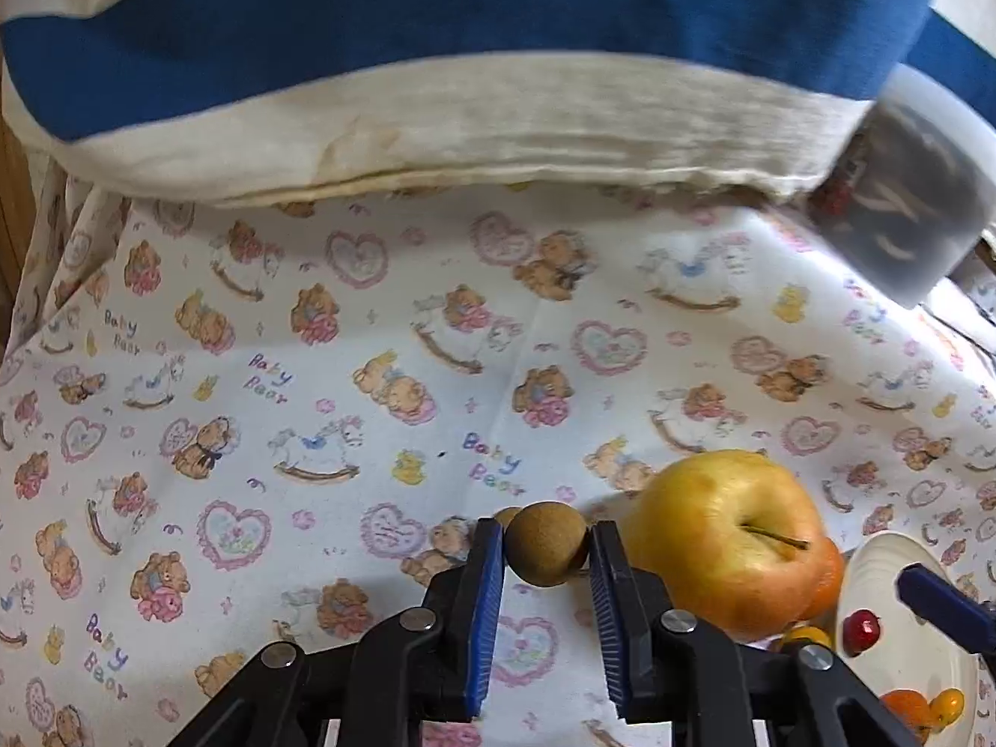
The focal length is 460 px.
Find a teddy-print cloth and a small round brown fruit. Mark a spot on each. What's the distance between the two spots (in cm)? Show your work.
Teddy-print cloth: at (245, 379), depth ≈ 21.2 cm
Small round brown fruit: at (546, 542), depth ≈ 11.4 cm
Offset in the image plane ≈ 17.0 cm
Depth offset = 21.2 − 11.4 = 9.8 cm
Straight-line distance = √(offset in the image plane² + depth offset²) = √(17.0² + 9.8²) = 19.6 cm
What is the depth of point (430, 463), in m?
0.218
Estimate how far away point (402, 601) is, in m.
0.173
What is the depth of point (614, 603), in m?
0.084
